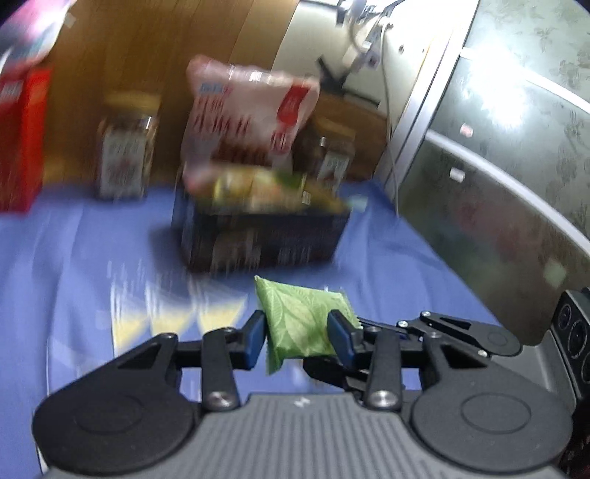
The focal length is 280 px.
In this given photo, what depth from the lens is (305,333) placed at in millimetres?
151

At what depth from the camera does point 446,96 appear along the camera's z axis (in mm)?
571

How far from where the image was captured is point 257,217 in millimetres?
280

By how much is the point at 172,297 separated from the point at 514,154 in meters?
0.705

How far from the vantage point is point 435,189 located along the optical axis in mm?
646

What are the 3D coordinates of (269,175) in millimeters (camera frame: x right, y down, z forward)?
(-49, -117, 406)

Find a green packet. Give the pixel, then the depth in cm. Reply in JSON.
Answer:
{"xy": [300, 322], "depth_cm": 15.5}

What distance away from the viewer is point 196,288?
265 millimetres

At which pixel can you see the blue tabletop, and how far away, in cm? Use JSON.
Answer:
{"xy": [74, 258], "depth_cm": 21.8}

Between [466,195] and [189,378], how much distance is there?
26.56 inches

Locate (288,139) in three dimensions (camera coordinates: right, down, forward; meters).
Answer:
(-0.023, -0.200, 0.460)

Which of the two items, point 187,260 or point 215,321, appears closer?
point 215,321

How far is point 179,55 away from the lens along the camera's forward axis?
33.2 cm

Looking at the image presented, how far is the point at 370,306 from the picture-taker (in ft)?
1.078

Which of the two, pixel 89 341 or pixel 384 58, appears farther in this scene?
pixel 384 58

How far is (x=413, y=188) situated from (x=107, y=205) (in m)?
0.708

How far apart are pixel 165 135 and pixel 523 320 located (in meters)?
0.840

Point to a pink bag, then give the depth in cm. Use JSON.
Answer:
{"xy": [251, 110], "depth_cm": 40.4}

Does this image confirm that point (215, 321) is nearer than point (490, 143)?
Yes

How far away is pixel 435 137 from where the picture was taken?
62.3cm
